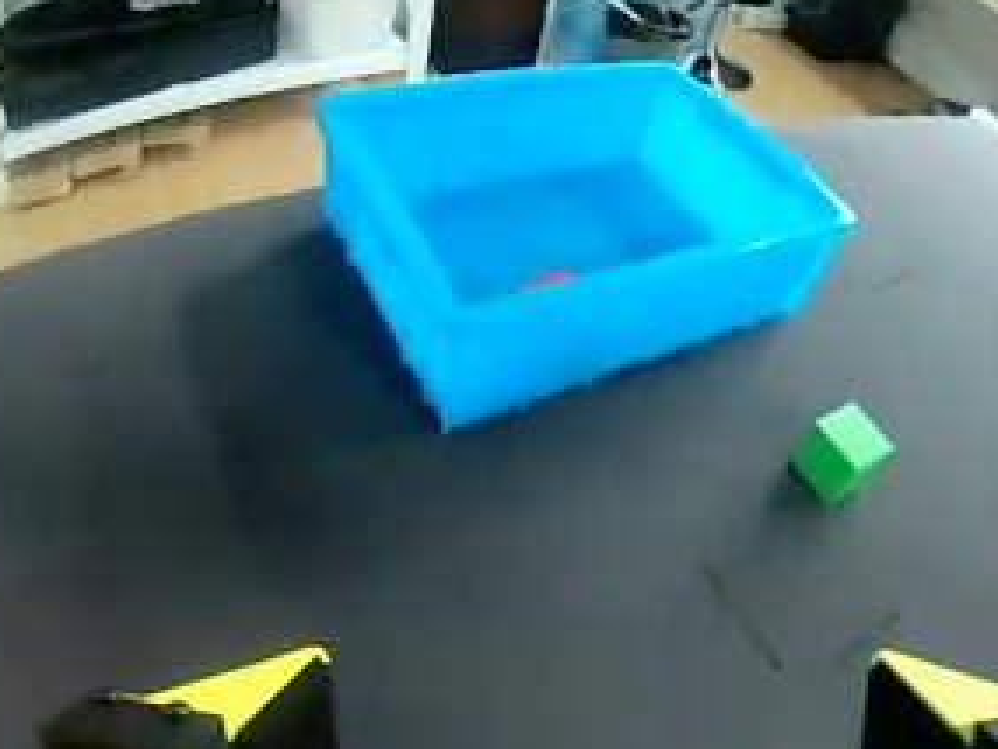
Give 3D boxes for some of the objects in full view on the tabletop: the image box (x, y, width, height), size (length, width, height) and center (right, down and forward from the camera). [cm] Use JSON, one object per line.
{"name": "green cube", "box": [791, 402, 105, 102], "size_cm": [3.3, 3.2, 2.9], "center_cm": [15.1, 3.8, 30.4]}

